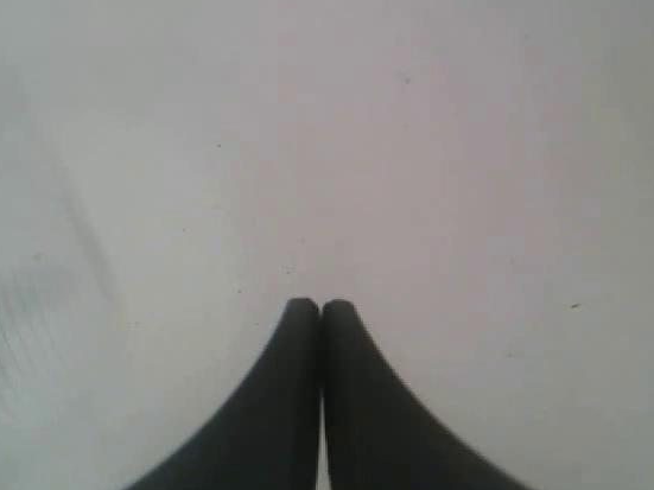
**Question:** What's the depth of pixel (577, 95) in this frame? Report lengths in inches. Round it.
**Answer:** Its depth is about 12 in.

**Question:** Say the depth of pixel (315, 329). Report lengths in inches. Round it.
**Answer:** I'd say 4 in.

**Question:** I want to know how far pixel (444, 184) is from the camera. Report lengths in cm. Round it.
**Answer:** It's roughly 32 cm from the lens.

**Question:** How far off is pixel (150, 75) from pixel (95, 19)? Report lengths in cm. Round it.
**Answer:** 4 cm or so.

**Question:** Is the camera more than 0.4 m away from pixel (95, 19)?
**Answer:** No

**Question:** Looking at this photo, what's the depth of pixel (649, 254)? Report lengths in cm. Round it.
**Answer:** About 32 cm.

